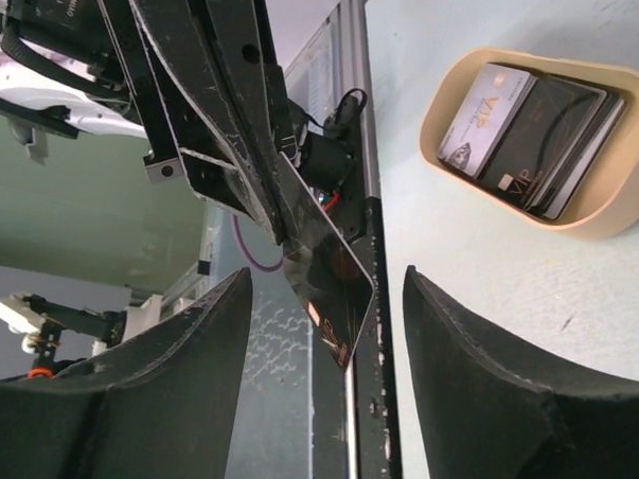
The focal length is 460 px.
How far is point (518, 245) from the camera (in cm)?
33.9
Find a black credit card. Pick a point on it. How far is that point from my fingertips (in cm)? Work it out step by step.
Where the fingertips would meet: at (326, 276), depth ≈ 14.9 cm
Black credit card: at (560, 107), depth ≈ 31.2 cm
Forward = object depth - fingertip depth = 31.2 - 14.9 = 16.3 cm
Right of the fingertips ≈ 15.8 cm
Down from the fingertips ≈ -9.7 cm
Distance = √(forward² + right² + down²) = √(16.3² + 15.8² + (-9.7)²) = 24.7 cm
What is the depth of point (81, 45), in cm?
25.1
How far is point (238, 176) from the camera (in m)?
0.192
